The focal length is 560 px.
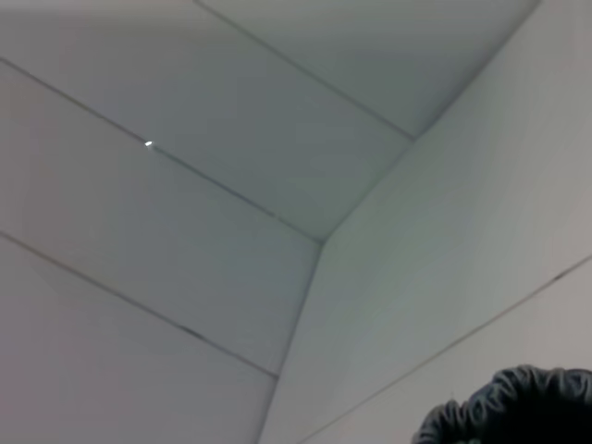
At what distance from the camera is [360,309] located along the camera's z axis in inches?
35.10

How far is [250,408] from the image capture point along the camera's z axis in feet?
3.453

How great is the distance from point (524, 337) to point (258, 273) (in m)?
0.785

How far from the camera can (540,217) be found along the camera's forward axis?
1.811 feet

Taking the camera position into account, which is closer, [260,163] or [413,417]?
[413,417]

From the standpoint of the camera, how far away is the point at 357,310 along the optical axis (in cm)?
90.3

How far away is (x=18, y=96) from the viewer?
113.5 cm

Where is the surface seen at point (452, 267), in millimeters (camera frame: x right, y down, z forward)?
(181, 53, 670)

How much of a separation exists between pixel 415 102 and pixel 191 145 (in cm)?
49.2

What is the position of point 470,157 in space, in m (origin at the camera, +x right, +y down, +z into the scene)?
(0.241, -0.094, 0.802)

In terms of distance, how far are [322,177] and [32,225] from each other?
0.569 meters

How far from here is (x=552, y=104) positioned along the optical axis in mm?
652

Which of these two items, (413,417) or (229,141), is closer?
(413,417)

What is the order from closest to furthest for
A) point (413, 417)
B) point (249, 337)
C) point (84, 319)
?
point (413, 417)
point (84, 319)
point (249, 337)

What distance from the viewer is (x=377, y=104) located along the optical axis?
1.053 metres

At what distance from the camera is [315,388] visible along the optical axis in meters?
0.893

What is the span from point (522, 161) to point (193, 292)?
0.690 m

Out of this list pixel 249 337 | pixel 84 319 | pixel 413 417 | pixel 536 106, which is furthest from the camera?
pixel 249 337

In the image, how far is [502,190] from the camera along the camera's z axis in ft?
2.152

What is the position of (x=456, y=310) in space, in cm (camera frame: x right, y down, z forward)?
(16.8, 9.4, 60.9)

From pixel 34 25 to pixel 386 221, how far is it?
2.564ft

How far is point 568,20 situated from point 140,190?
0.831m
